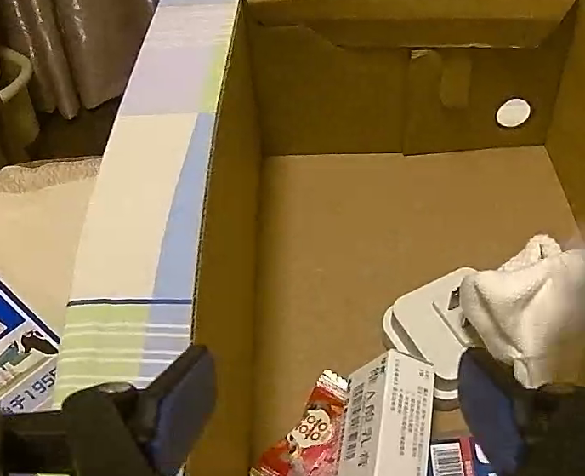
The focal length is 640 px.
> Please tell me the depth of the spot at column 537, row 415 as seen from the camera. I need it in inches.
Looks like 3.7 inches.
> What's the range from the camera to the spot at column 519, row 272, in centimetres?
28.7 centimetres.
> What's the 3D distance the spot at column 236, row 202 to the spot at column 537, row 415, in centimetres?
Somewhere around 23.5 centimetres.
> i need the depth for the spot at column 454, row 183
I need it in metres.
It's about 0.419 metres away.
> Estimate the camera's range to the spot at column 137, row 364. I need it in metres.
Looks like 0.349 metres.
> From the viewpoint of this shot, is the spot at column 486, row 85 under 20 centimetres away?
no
